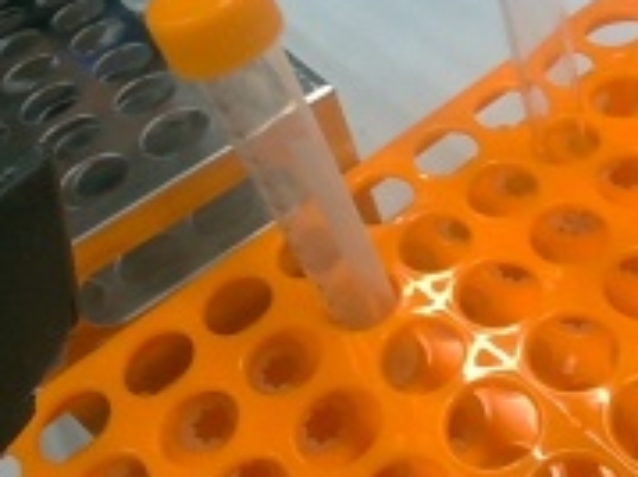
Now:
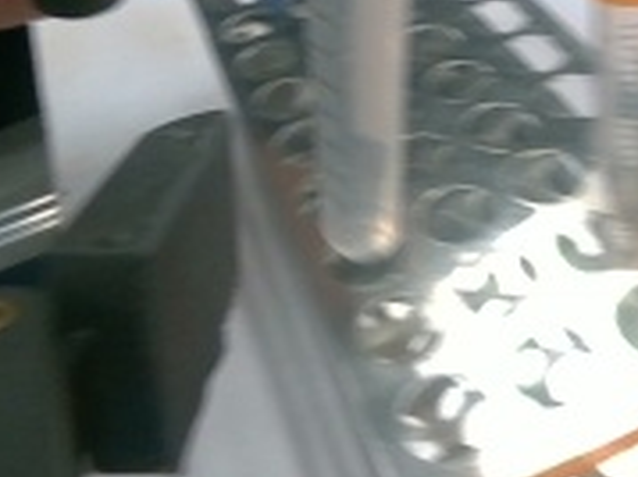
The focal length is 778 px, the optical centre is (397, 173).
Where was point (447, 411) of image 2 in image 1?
hidden
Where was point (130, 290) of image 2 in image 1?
on the gripper
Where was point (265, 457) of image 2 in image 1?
out of view
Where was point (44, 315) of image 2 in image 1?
on the gripper
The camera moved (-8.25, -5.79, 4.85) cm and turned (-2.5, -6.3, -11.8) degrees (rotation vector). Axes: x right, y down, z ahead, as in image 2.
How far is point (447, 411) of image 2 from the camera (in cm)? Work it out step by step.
In image 1: hidden, so can't triangulate
Depth ≈ 14.9 cm
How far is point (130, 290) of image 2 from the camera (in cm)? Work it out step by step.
In image 1: it moves with the camera, so can't triangulate
Depth ≈ 6.9 cm
